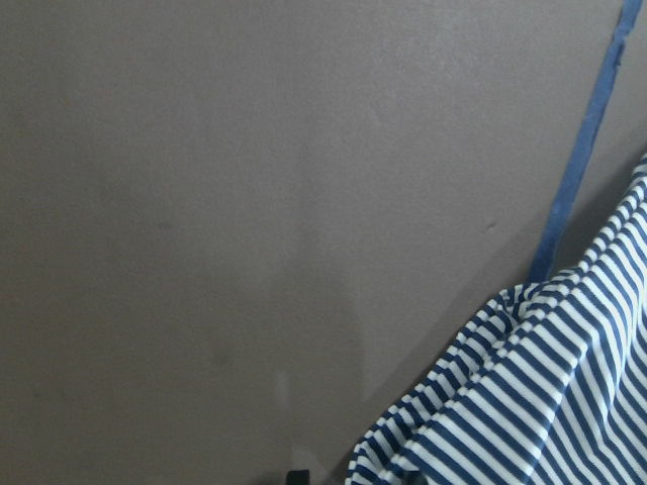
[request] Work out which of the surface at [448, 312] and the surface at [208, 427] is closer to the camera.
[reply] The surface at [208, 427]
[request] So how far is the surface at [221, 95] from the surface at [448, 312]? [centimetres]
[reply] 11.3 centimeters
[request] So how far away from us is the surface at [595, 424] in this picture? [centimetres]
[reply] 18.1 centimeters
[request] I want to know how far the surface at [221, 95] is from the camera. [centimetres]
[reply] 15.0 centimeters
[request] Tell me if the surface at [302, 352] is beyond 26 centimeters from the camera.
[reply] No
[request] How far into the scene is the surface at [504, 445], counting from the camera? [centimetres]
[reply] 15.8 centimeters
